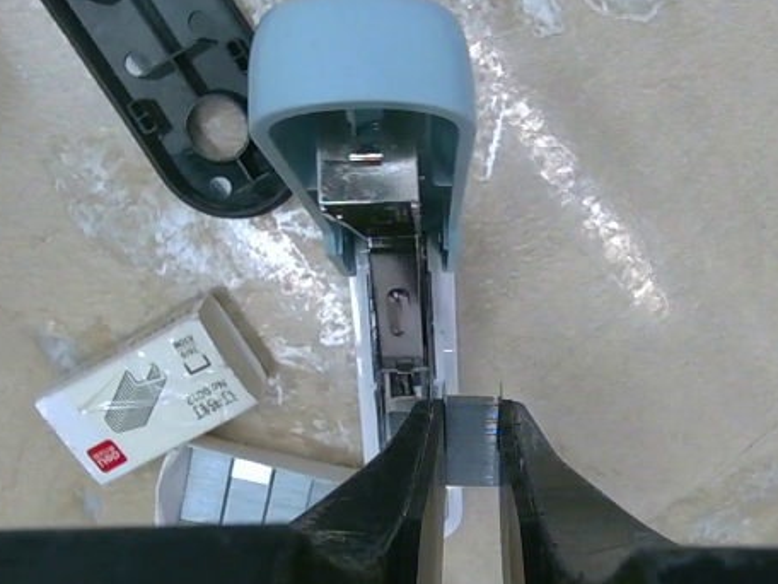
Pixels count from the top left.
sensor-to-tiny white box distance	18.3 centimetres
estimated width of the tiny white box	3.2 centimetres
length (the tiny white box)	5.6 centimetres
